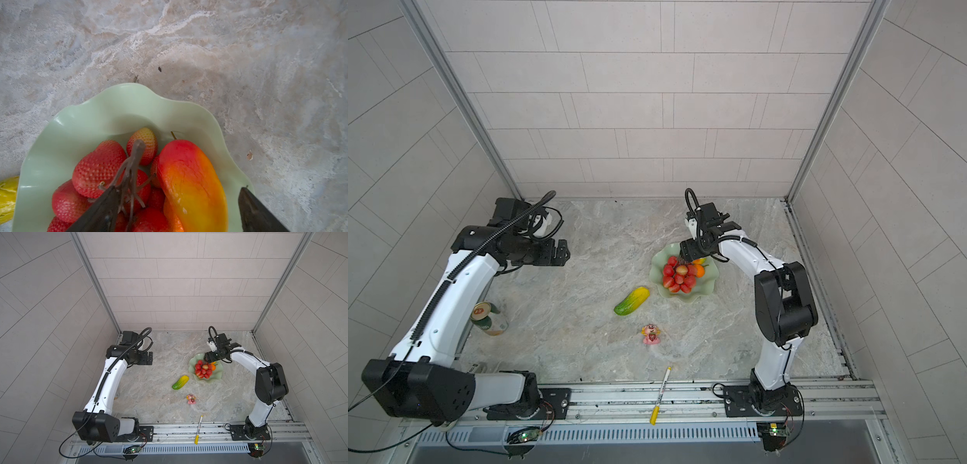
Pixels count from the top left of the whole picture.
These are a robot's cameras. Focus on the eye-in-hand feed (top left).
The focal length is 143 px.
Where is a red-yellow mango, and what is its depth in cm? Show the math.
Location: (193, 182)
Edges: (168, 201), (217, 177)
Size in pixels = √((217 − 168)² + (201 − 177)²) = 55 px
Real size ≈ 4.0 cm
Distance = focal length × real size ÷ size in pixels = 143 × 4.0 ÷ 55 = 10.4 cm
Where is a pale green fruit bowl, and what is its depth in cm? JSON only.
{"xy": [89, 118], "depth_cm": 15.1}
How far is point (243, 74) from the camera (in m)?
0.184
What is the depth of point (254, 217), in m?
0.073
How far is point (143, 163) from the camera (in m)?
0.149
